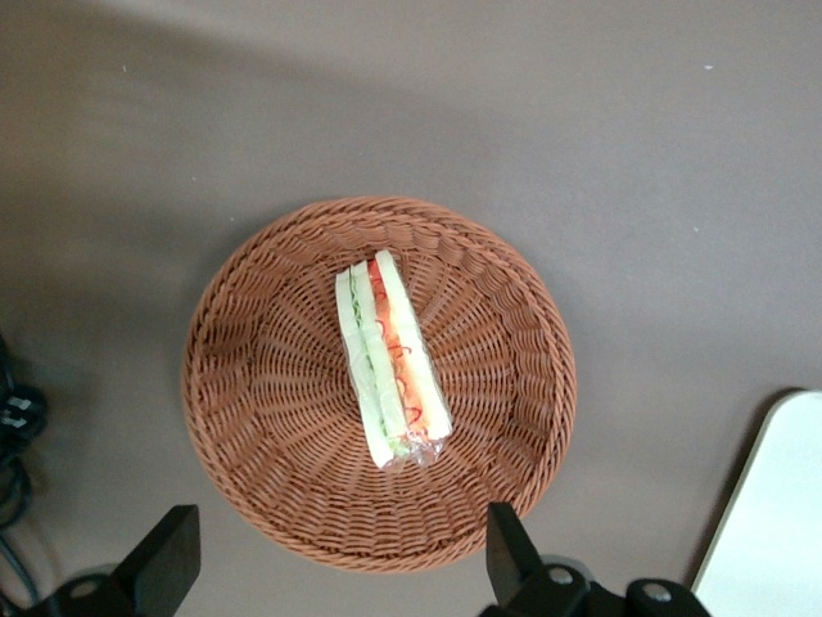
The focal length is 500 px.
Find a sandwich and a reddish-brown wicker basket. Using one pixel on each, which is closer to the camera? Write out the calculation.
Sandwich: at (389, 363), depth ≈ 31.7 cm
Reddish-brown wicker basket: at (257, 386), depth ≈ 41.4 cm
Depths: 31.7 < 41.4
Closer to the camera: sandwich
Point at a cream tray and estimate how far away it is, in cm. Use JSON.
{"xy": [786, 516], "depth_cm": 43.3}
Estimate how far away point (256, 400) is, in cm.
41.8
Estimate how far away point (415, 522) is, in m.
0.416
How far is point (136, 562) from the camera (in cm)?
11.0
